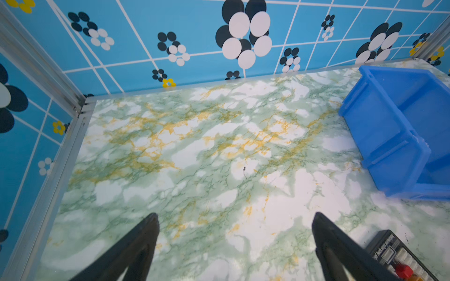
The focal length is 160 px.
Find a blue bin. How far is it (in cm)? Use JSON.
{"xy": [394, 110], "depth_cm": 27.2}
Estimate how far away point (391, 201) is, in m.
0.295
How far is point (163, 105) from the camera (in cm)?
39.8
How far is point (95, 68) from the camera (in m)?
0.381
